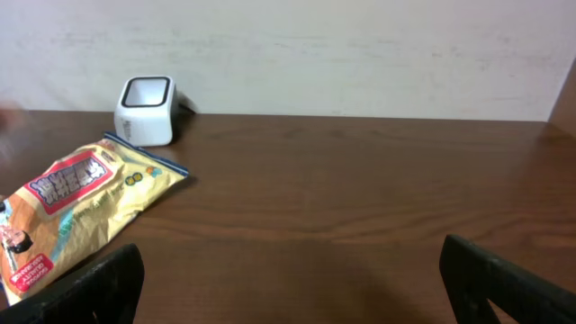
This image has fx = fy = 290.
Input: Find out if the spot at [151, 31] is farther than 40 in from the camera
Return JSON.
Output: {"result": false}
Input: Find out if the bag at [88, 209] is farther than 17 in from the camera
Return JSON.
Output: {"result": false}
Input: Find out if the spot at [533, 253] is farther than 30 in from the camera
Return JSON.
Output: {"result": false}
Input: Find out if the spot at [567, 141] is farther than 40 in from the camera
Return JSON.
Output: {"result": false}
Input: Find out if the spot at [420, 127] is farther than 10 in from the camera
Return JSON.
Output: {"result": true}
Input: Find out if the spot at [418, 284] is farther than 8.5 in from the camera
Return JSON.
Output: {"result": true}
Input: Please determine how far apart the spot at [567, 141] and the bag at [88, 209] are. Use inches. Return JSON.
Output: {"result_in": 30.8}
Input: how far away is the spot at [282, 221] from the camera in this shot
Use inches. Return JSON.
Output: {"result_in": 13.6}
